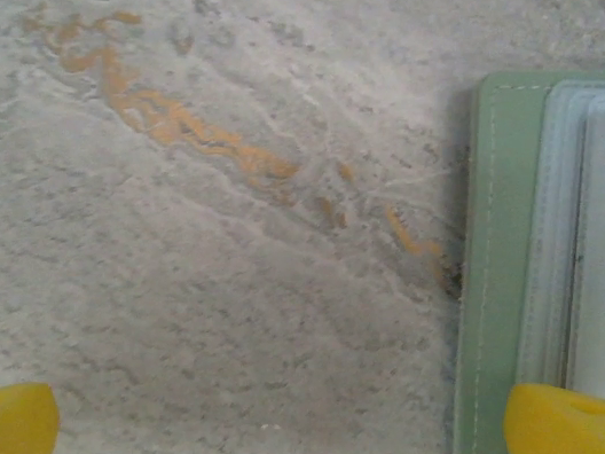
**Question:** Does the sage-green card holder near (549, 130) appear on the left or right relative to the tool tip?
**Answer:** right

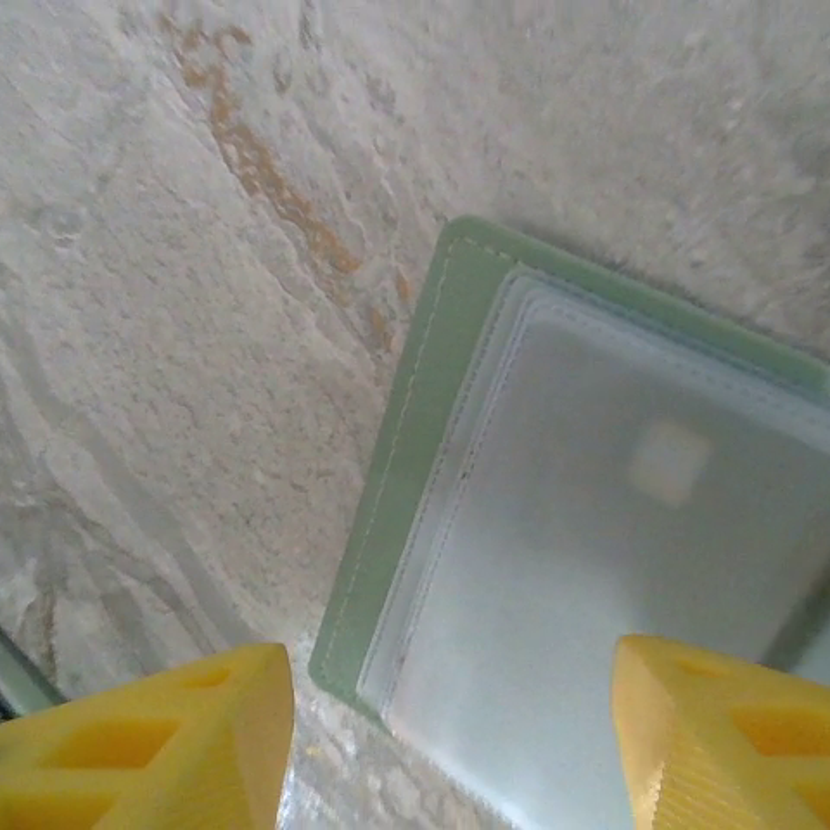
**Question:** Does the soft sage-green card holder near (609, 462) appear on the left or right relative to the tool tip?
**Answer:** right

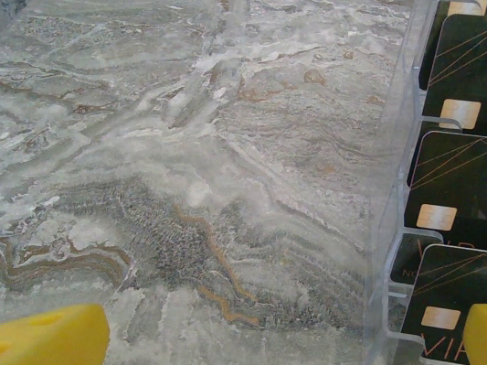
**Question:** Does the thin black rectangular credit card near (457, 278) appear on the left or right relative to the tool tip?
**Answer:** right

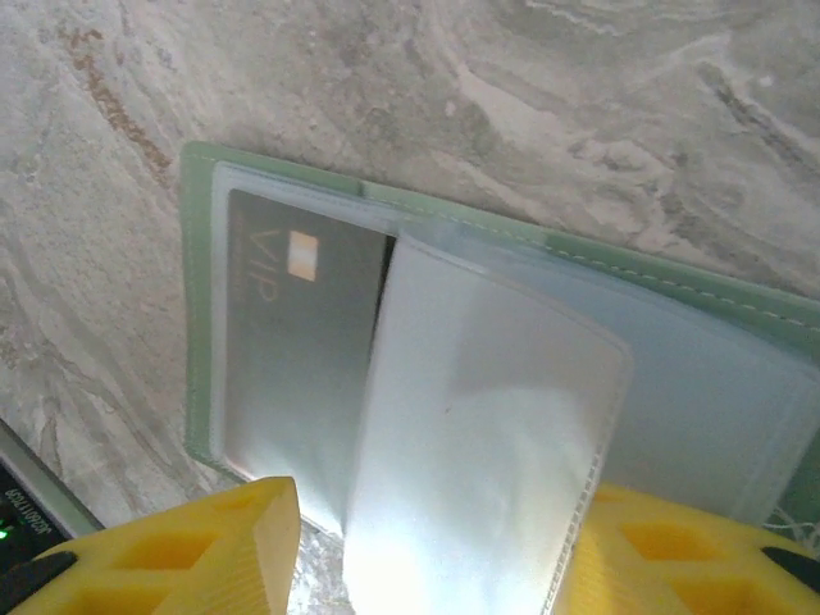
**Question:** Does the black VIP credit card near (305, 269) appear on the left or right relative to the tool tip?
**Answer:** left

